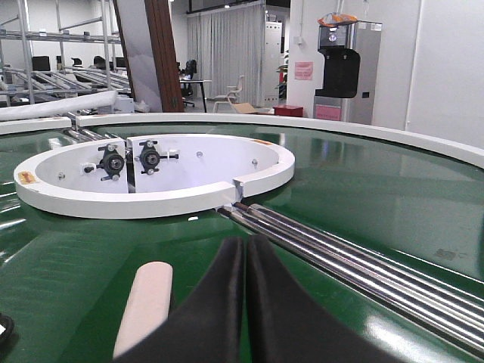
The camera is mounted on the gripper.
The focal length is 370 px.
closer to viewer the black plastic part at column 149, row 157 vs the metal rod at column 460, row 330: the metal rod
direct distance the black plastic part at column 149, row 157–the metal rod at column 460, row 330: 92.3 cm
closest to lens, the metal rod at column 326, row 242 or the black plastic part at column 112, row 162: the metal rod
